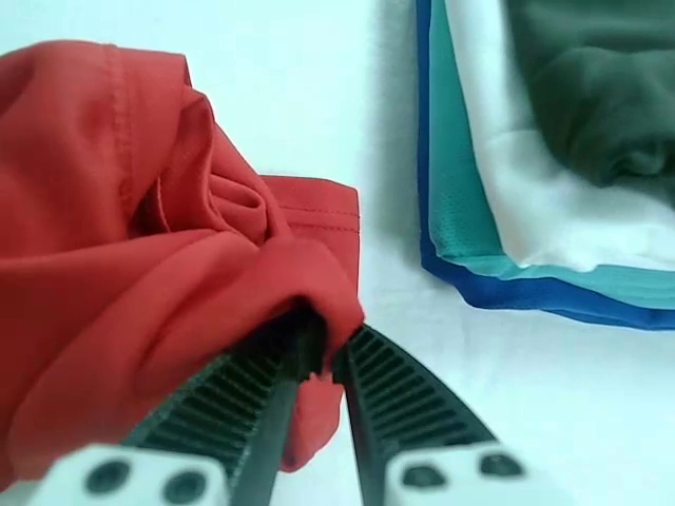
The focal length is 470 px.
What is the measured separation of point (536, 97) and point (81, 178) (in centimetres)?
12.1

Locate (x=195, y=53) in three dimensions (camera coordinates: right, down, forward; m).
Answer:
(-0.059, -0.078, 0.186)

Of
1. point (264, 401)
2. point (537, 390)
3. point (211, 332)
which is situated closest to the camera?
point (264, 401)

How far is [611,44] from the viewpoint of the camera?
0.12 meters

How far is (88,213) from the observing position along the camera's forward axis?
0.409 ft

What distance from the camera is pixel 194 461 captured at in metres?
0.07

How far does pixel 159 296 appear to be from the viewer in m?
0.12

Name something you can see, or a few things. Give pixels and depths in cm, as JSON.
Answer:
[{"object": "dark green shirt", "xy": [591, 95], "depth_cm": 11.0}, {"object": "teal shirt", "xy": [452, 178], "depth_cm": 14.6}, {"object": "blue shirt", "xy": [527, 299], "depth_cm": 15.1}, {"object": "white shirt", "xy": [559, 210], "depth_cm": 11.8}]

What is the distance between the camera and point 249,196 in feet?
0.50

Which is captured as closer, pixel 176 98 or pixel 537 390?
pixel 176 98

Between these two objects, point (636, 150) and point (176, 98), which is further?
point (176, 98)

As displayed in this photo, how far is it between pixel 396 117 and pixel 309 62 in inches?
1.60

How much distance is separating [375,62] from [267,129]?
52mm

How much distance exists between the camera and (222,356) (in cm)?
10.6

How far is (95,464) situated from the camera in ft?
0.23

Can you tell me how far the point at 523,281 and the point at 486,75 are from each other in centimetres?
6.4

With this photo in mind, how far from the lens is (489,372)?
0.17 metres

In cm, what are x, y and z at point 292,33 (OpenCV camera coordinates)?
(-2.2, -8.8, 19.1)
